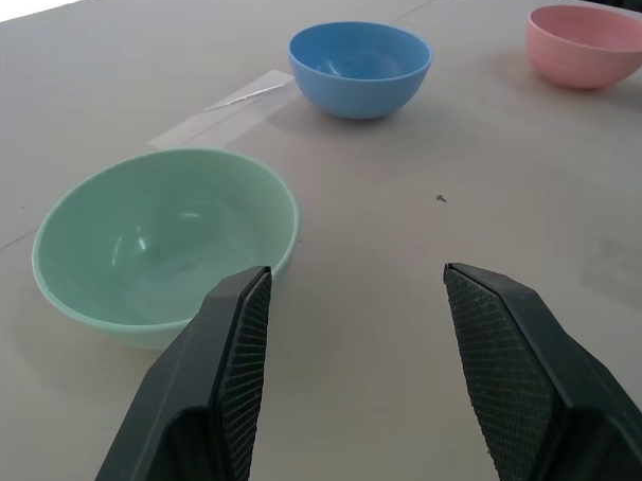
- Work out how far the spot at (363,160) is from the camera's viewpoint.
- 35.9 cm.
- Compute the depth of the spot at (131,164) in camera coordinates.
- Depth: 26.8 cm.
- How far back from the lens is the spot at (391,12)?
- 61.9 cm, roughly.
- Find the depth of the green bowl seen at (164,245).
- It's roughly 27.7 cm from the lens.
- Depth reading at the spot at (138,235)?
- The spot at (138,235) sits about 27.0 cm away.
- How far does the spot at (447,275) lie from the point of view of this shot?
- Close to 10.3 cm.
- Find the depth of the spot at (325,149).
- Somewhere near 37.1 cm.
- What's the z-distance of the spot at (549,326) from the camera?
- I'd estimate 6.8 cm.
